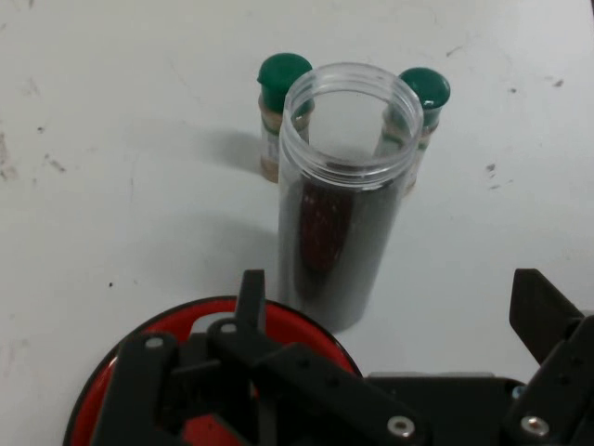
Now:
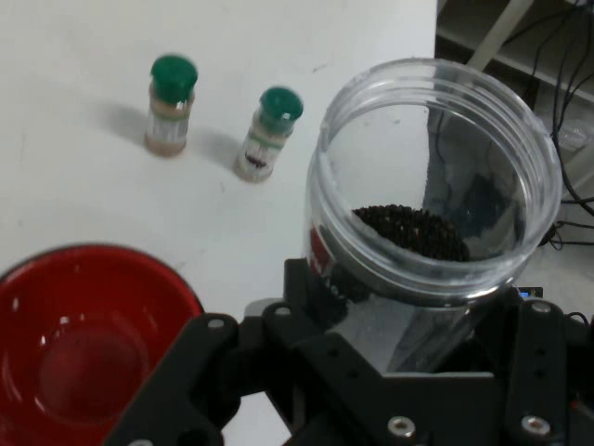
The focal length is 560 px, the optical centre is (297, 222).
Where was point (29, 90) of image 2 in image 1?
[133, 131]
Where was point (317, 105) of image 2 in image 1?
[459, 93]
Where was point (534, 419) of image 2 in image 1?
on the gripper
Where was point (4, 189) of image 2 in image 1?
[115, 242]
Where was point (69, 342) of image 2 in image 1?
[199, 419]
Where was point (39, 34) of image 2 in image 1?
[139, 71]
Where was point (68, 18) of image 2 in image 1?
[167, 49]
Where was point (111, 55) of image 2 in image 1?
[216, 79]
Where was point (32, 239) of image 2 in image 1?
[148, 296]
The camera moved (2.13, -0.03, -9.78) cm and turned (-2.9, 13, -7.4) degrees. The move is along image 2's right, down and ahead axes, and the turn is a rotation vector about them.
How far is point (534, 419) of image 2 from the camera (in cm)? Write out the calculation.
Match in image 1: it moves with the camera, so can't triangulate
Depth by eye ≈ 9.9 cm
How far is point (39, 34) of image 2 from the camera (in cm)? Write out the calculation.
Match in image 1: (139, 71)
Lens distortion: small
Corrected for the turn = (139, 71) rotated by (2.9, -13, 7.4) degrees = (12, -6)
Parallax in y = -6 - 34 = -40 px
Pixels from centre = -6 - 222 = -228 px
Depth = (focal length × move down - pixels from centre × move ahead) / parallax = (560 × (-0.03) - (-228) × (-9.78)) / (-40) = (-16.8 - 2229.84) / (-40) = -2246.64 / (-40) = 56.2 cm
